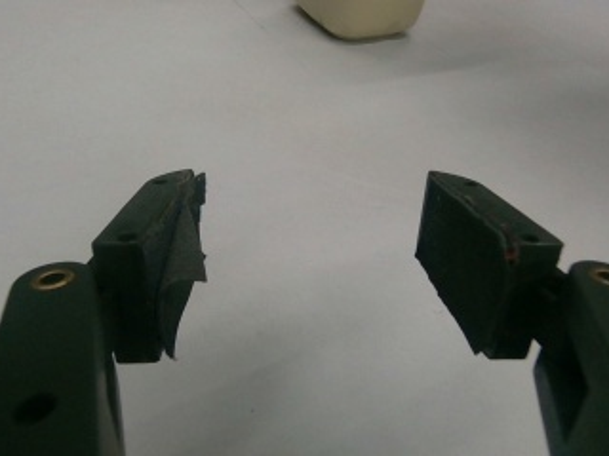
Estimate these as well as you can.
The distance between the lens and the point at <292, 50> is 28 cm.
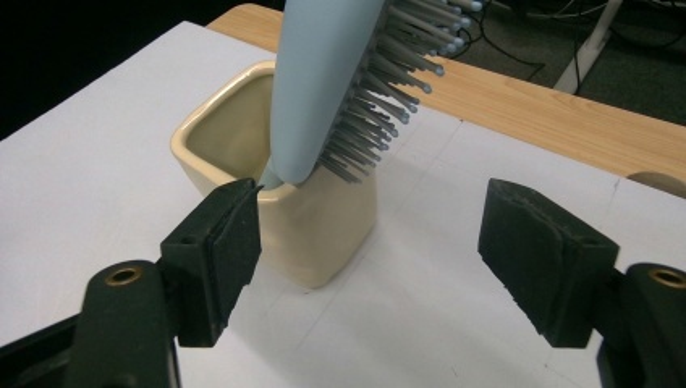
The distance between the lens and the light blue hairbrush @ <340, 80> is 11 cm.
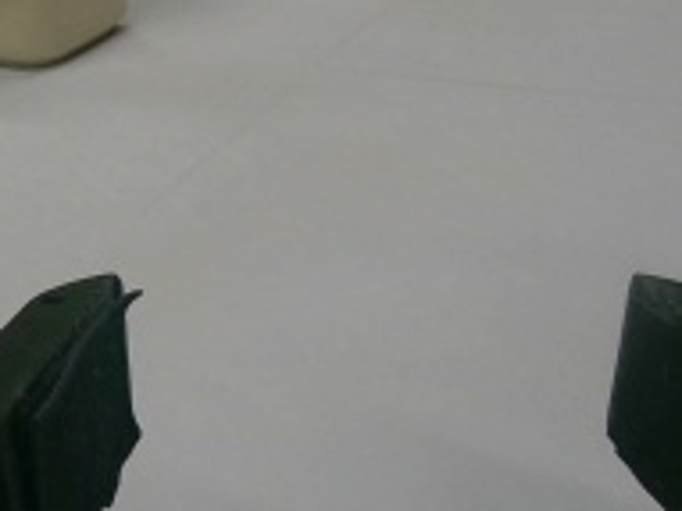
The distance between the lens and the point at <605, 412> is 18 cm.
